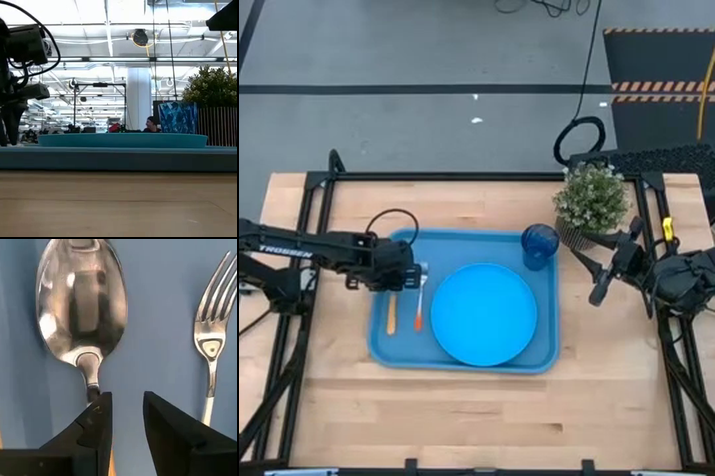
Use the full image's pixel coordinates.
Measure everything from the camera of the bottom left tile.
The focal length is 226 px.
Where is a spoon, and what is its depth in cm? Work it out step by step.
Location: (81, 308)
Edges: (38, 320), (126, 320)
Span in pixels = 126 - 38 = 88 px
Real span ≈ 4.5 cm
Depth = focal length × real span / span in pixels = 226 × 4.5 / 88 = 11.6 cm
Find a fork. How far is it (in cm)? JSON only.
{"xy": [213, 343], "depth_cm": 13.6}
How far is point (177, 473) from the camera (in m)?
0.068
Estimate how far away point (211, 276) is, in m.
0.129
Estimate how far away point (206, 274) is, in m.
0.127
